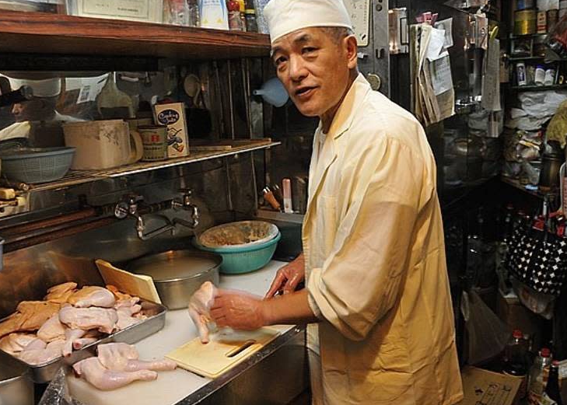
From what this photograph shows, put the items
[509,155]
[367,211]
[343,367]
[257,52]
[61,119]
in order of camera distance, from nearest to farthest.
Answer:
[367,211] < [343,367] < [61,119] < [257,52] < [509,155]

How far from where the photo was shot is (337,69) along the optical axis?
3.78 ft

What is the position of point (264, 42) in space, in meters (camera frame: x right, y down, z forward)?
(-0.06, -0.49, 1.55)

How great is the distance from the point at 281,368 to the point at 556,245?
66.2 inches

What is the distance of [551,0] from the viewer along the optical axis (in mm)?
2938

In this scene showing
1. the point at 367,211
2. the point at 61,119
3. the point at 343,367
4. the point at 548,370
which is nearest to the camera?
the point at 367,211

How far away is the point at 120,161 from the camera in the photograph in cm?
136

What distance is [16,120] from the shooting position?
1.36 metres

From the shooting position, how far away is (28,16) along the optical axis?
3.24 feet

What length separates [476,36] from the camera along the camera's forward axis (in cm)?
219

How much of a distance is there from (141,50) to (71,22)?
1.45 feet

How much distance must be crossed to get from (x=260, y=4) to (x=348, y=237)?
91 centimetres

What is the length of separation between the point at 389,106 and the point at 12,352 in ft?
3.37

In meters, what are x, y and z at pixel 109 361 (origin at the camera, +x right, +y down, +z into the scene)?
(-0.39, 0.36, 1.14)

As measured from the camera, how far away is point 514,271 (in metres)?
2.59

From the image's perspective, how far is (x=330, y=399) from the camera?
1272mm

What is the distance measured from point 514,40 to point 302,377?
2.65 meters

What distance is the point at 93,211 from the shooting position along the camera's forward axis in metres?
1.46

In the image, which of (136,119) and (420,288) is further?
(136,119)

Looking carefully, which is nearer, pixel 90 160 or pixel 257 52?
pixel 90 160

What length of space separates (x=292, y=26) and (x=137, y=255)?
0.94 metres

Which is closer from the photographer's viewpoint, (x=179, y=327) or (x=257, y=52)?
(x=179, y=327)

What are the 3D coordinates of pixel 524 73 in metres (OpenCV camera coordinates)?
(1.46, -0.78, 3.07)
